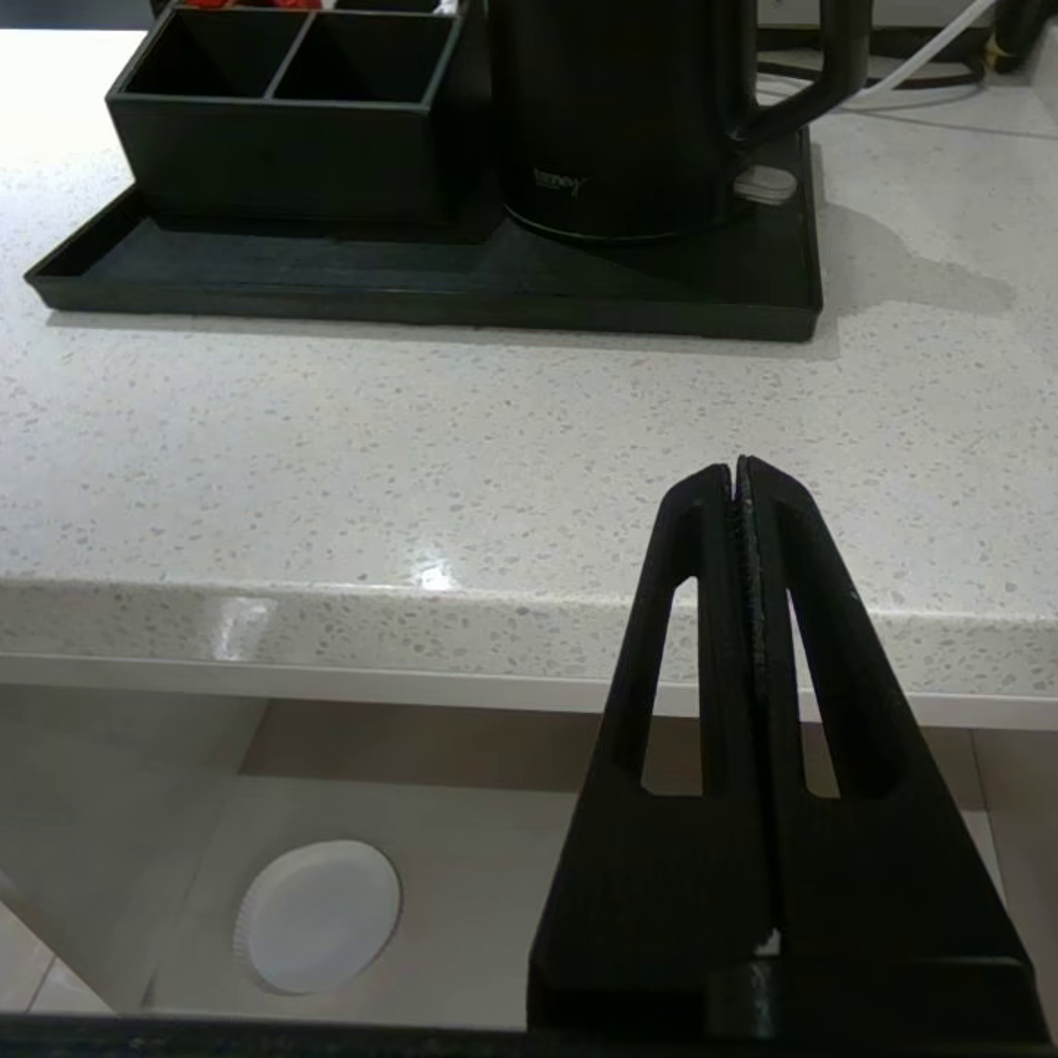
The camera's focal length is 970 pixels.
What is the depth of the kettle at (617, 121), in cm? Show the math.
True size ~ 14.4 cm
Edge pixels: (498, 121), (808, 121)
Size in the image = 808 - 498 = 310 px
Distance = focal length * true size / size in the image = 970 * 14.4 / 310 = 45.1 cm
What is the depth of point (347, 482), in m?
0.34
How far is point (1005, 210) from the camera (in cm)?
49.6
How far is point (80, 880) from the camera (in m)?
0.52
